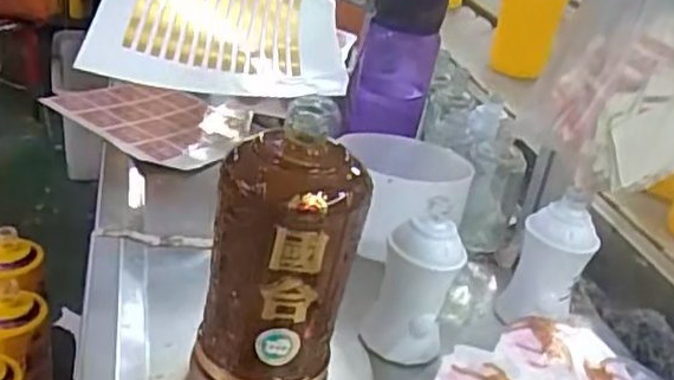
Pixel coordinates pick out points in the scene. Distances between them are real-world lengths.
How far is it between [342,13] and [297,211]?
533 millimetres

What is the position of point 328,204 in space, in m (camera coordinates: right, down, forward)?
(-0.006, 0.008, 0.436)

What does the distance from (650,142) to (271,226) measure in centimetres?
29.2

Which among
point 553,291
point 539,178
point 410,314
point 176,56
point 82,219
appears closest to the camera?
point 410,314

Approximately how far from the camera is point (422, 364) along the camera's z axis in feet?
1.784

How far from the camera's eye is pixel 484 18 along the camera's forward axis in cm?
139.8

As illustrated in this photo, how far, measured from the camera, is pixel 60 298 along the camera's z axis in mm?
1534

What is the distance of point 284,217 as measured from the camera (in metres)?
0.437

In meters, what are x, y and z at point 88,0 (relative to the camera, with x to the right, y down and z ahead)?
(-0.737, -0.558, 2.192)

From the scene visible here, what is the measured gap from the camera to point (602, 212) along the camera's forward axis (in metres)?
0.692

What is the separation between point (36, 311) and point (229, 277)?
1.542 ft

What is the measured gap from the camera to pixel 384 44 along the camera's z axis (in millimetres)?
698

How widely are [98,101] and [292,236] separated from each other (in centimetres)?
46.6

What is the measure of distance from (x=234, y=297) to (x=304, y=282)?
0.053 metres

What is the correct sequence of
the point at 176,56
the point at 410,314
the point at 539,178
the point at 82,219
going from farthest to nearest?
the point at 82,219, the point at 176,56, the point at 539,178, the point at 410,314

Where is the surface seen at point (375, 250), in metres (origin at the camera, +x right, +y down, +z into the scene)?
(0.030, 0.049, 0.610)

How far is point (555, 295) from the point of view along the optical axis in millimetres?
592

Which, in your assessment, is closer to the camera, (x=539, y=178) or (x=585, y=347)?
(x=585, y=347)

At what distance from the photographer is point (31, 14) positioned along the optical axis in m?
1.764

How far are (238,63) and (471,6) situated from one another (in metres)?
0.722

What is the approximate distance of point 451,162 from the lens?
0.667 metres

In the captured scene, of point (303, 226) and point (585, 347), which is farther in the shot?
point (585, 347)
